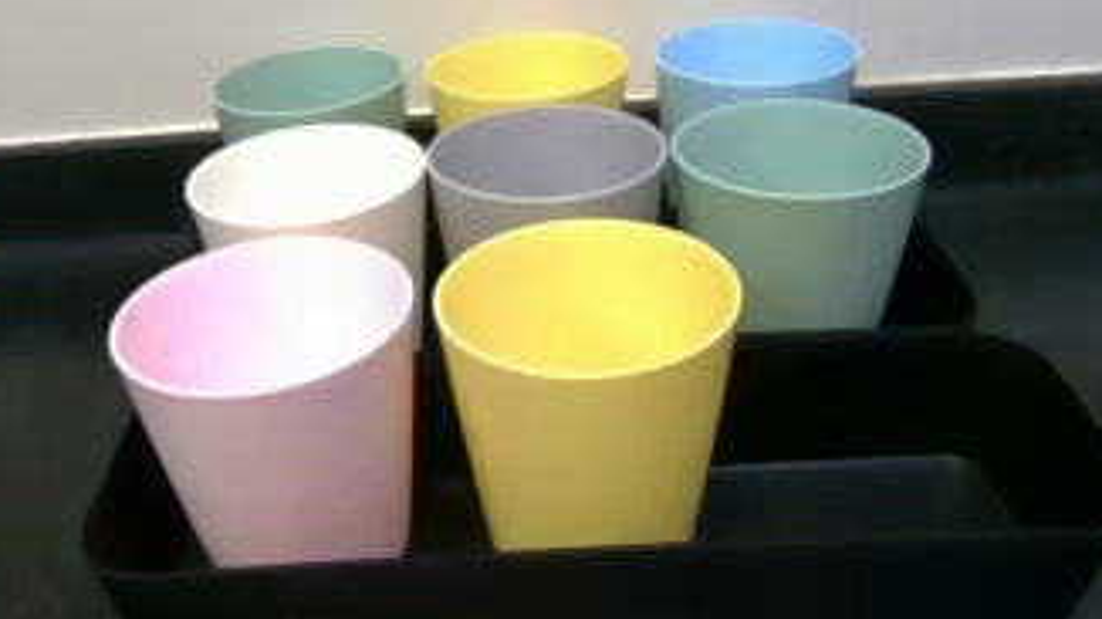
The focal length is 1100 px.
Determine whether the yellow cup at [586, 309] is narrower than 14 centimetres. Answer: Yes.
Can the hand, opened 10 centimetres, get around the pink cup at [265, 333]? Answer: Yes.
In this picture, how far from the camera is the yellow cup at [586, 309]? Answer: The depth is 30 centimetres.
From this vantage point, how far off is the black tray at [924, 485]? Answer: 33 centimetres or so.
